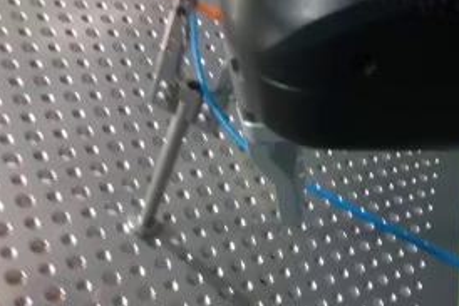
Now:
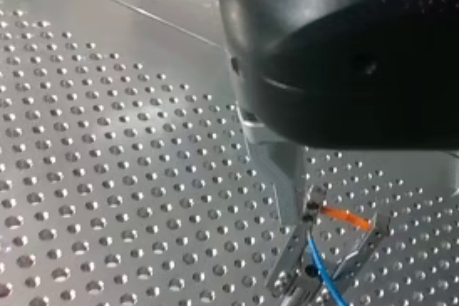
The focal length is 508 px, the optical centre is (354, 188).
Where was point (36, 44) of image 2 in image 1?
out of view
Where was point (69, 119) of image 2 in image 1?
out of view
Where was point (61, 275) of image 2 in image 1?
out of view
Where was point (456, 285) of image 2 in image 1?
[372, 184]
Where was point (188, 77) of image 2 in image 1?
out of view
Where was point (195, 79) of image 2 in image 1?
out of view
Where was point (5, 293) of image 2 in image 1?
out of view
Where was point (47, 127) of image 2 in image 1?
out of view
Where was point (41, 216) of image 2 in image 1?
out of view
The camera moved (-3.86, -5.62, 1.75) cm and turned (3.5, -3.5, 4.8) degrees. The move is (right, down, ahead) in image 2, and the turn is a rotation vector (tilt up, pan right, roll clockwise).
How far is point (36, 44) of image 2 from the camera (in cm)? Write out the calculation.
Match in image 1: out of view, so can't triangulate
Estimated depth ≈ 39.3 cm
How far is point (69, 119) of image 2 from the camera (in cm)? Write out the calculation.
Match in image 1: out of view, so can't triangulate
Estimated depth ≈ 36.1 cm
